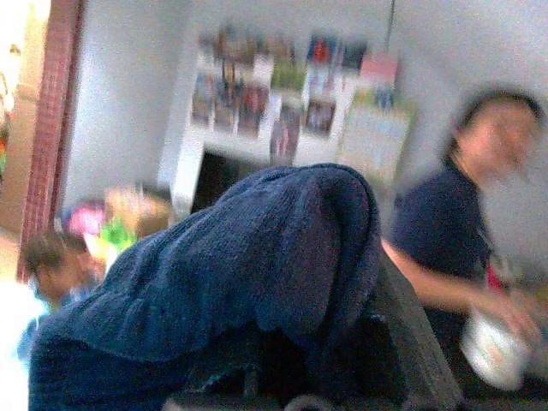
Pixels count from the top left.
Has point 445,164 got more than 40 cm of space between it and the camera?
yes
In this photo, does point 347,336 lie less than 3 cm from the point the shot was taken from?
no
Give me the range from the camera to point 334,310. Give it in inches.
~2.6 in
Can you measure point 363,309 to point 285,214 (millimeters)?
~23 mm
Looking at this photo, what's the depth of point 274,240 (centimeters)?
~6.4 cm
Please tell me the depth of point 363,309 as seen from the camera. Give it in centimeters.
~6.7 cm
